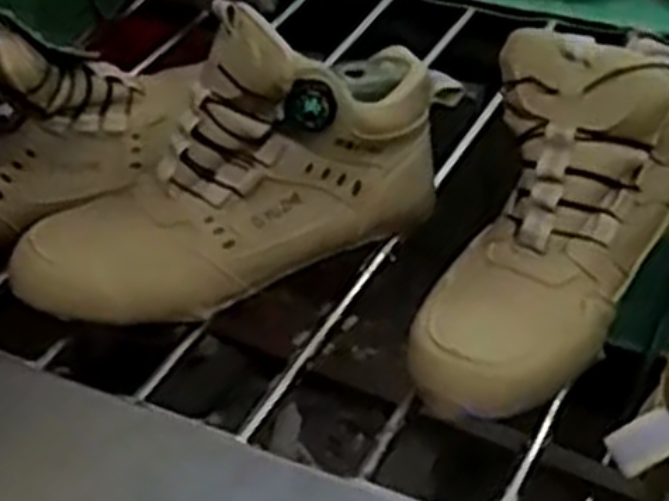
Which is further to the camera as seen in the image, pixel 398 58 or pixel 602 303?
pixel 398 58

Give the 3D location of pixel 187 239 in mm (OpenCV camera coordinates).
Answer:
(-83, -6, 627)

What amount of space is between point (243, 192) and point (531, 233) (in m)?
0.17

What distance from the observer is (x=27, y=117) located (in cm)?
65.0

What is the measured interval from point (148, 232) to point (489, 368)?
0.21m

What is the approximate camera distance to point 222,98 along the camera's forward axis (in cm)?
60.9

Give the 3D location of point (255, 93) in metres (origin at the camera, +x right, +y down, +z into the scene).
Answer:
(-0.043, -0.085, 0.597)

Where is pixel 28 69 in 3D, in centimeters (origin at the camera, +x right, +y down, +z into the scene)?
(-17.3, -10.3, 63.3)

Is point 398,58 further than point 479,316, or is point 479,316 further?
point 398,58

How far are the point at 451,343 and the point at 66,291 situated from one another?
0.22m

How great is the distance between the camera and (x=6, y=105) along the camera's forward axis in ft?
2.07

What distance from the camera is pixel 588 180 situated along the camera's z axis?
566 mm

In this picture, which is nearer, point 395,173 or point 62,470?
point 62,470

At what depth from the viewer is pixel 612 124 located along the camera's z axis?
55.8cm

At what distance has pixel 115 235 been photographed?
2.053ft

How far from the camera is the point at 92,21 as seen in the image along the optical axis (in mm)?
836

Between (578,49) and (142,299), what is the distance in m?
0.28

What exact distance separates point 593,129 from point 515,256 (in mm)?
79

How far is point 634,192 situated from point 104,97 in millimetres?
327

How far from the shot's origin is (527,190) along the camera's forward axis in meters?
0.58

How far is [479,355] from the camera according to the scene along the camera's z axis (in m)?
0.55
